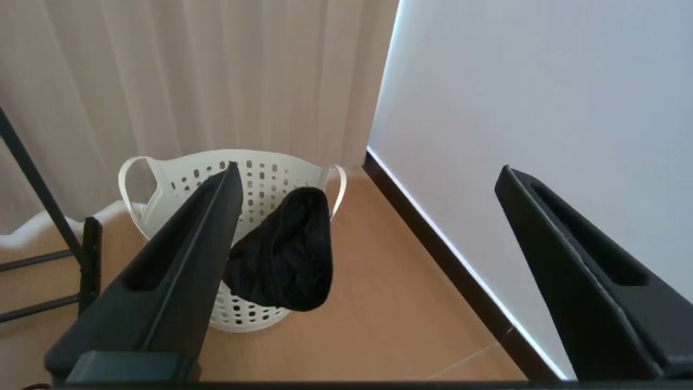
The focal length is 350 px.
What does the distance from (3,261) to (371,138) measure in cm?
120.1

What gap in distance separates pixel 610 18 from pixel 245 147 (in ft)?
3.204

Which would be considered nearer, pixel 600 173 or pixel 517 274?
pixel 600 173

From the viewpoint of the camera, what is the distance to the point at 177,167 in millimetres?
833

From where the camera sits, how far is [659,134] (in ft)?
1.889

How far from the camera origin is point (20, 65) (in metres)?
0.750

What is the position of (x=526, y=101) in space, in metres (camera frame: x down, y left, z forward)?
(-0.210, -0.404, 0.772)

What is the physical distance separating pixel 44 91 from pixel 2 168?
270 millimetres

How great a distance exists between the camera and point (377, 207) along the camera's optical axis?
4.395 feet

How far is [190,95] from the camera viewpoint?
0.947 metres

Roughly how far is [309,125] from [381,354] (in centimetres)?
76.0

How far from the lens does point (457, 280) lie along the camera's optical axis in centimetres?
108.5

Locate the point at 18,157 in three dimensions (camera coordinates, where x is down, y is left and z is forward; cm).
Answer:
(-7.3, 63.0, 66.0)

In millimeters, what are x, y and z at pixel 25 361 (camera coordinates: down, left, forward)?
(368, 711, 760)

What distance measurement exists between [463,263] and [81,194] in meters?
1.150

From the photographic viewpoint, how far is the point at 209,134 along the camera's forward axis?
104.1 centimetres

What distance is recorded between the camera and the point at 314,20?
0.972 m

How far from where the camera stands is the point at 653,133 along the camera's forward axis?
583mm

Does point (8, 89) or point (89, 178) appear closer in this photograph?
point (8, 89)

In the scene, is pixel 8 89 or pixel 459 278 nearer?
pixel 8 89

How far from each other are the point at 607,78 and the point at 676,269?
35.4cm
